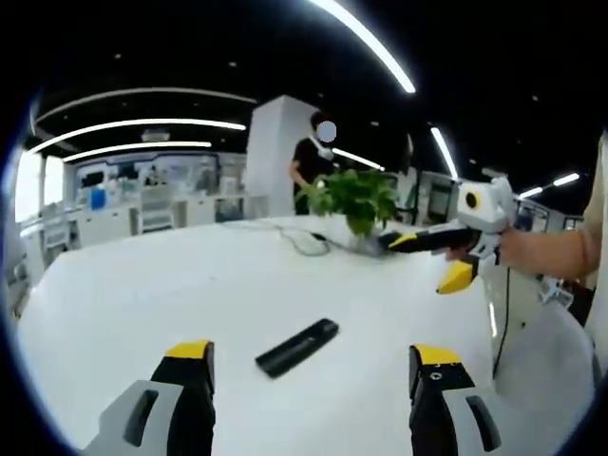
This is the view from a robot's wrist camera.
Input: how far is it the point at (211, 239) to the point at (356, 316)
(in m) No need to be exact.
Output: It's about 0.63 metres.
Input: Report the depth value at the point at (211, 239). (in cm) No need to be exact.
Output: Close to 73 centimetres.
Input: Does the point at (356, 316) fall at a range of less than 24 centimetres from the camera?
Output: Nope.
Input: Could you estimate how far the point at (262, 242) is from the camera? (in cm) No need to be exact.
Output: Estimated at 76 centimetres.
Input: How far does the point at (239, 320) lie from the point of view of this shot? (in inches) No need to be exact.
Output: The camera is 13 inches from the point at (239, 320).
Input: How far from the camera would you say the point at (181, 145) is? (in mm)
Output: 3162 millimetres.
